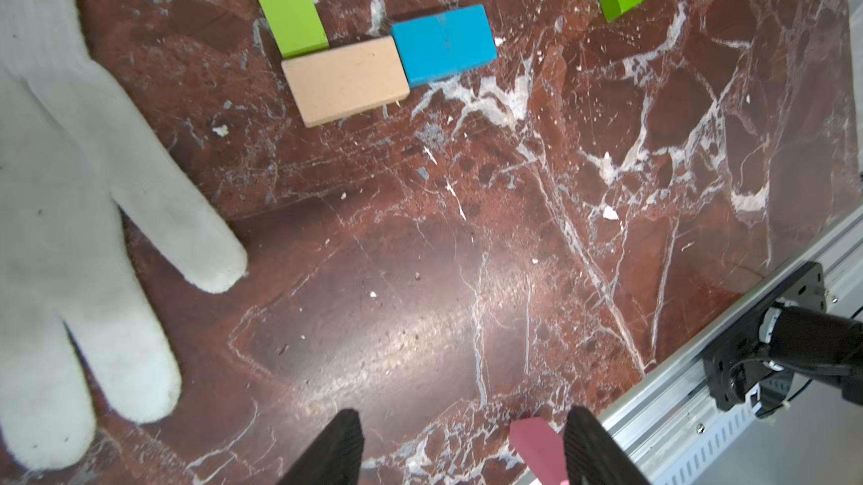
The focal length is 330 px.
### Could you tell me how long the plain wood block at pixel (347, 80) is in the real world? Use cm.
about 5.9 cm

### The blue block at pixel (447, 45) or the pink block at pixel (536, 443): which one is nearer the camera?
the blue block

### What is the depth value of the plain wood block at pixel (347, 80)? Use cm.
about 17.7 cm

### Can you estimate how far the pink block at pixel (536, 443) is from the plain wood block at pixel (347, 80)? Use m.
about 0.246 m

